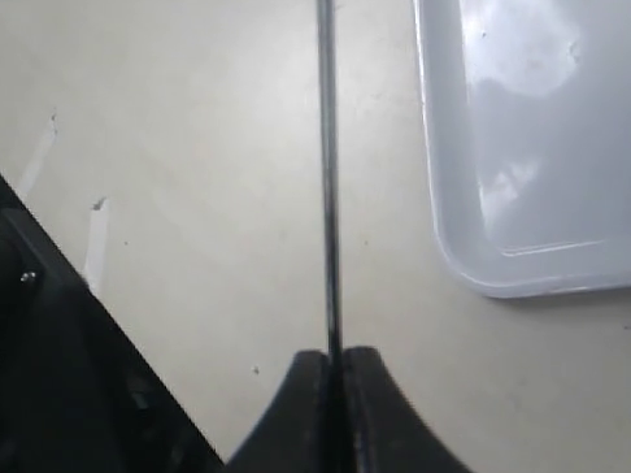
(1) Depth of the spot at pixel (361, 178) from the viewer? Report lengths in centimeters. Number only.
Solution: 31
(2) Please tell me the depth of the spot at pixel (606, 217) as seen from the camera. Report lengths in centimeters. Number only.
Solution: 24
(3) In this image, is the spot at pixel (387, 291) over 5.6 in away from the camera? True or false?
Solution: True
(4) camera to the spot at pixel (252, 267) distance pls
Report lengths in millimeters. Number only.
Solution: 351
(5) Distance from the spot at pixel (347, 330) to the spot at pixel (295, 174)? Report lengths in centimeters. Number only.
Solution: 9
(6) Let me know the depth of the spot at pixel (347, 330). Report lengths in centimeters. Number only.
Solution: 30
